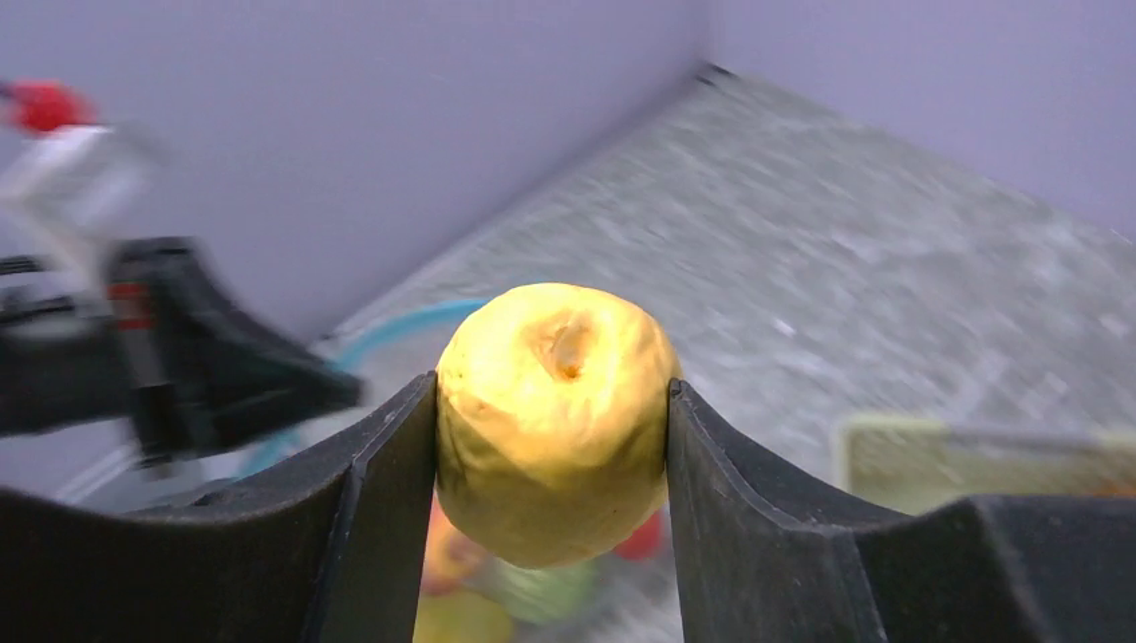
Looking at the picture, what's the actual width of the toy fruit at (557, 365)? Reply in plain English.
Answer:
Somewhere near 2.0 inches.
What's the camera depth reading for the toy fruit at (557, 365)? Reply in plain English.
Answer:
It's 5.2 inches away.
